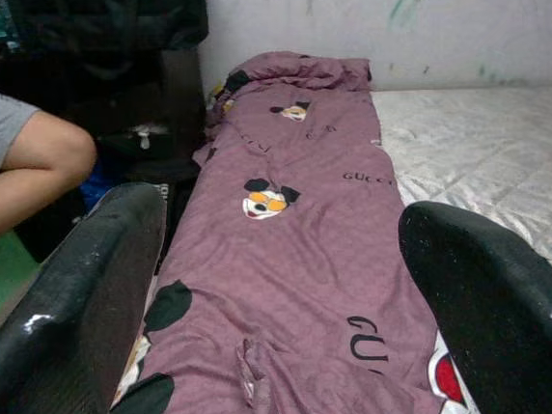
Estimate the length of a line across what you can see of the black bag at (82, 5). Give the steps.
Real size ~ 49.1 cm
Edge pixels: (11, 5), (205, 5)
Size in the image = 205 - 11 = 194 px
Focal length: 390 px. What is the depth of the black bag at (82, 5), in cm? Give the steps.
Depth = focal length * real size / size in the image = 390 * 49.1 / 194 = 98.7 cm
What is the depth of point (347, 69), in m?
1.256
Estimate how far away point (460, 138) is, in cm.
100.3
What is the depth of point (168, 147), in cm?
117.2
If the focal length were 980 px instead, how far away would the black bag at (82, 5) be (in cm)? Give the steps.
Depth = focal length * real size / size in the image = 980 * 49.1 / 194 = 248.0 cm
